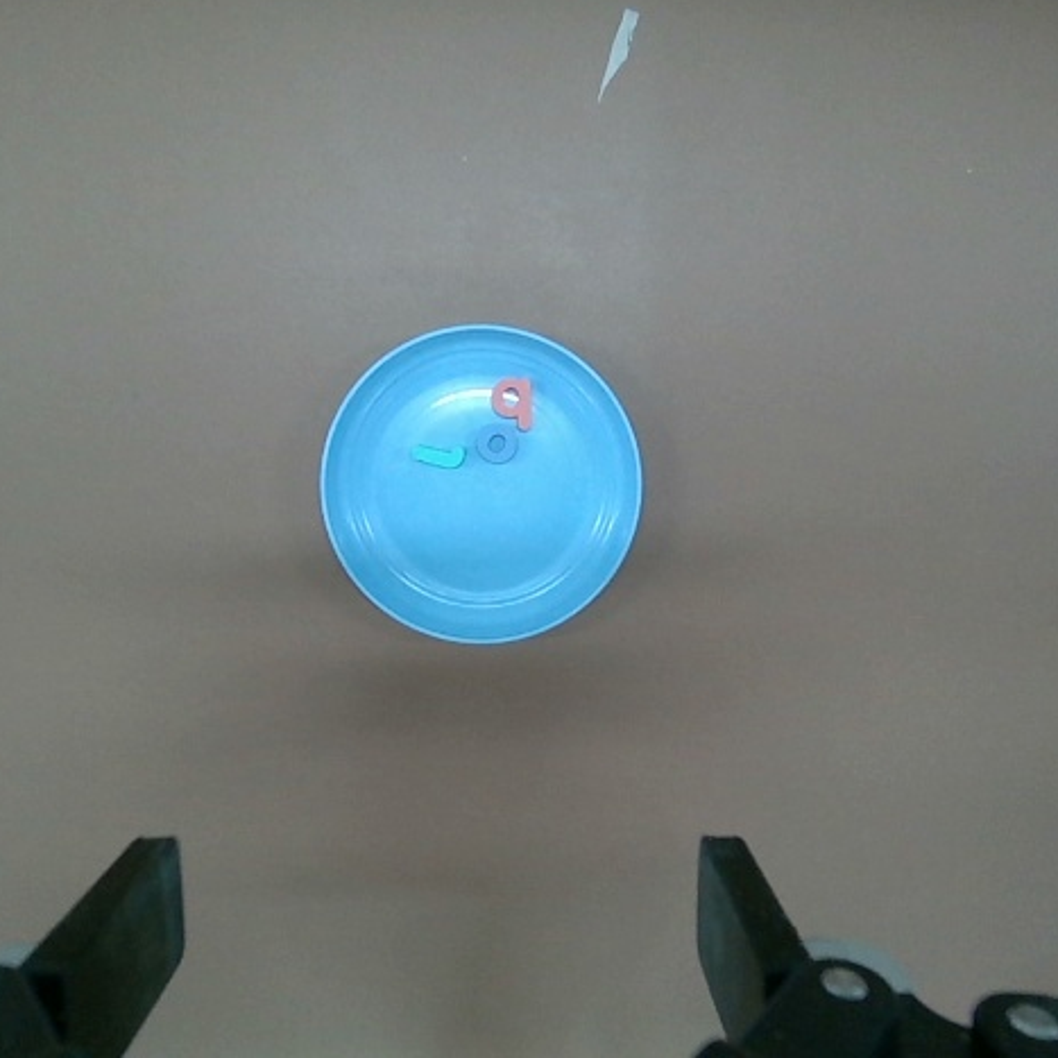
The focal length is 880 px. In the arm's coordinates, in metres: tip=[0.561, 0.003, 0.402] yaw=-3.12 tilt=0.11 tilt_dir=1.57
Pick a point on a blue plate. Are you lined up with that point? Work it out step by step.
Blue plate: pixel (447, 567)
Spot straight below the gripper: (483, 497)
Error right in the image: about -0.025 m
Error up in the image: about -0.044 m
Image right, in the arm's axes = (cos(yaw), sin(yaw)) = (cos(-3.12), sin(-3.12)) = (-1.000, -0.022)
Image up, in the arm's axes = (-sin(yaw), cos(yaw)) = (0.022, -1.000)
Move = error right * image right + error up * image up = -0.025 * (-1.000, -0.022) + (-0.044) * (0.022, -1.000) = (0.024, 0.045) m
Goal = tip + move = (0.561, 0.003) + (0.024, 0.045) = (0.585, 0.048) m
Length of the move = sqrt(0.024^2 + 0.045^2) = 0.051 m
Lined up (within 0.02 m)? 0.051 >= 0.02, so no
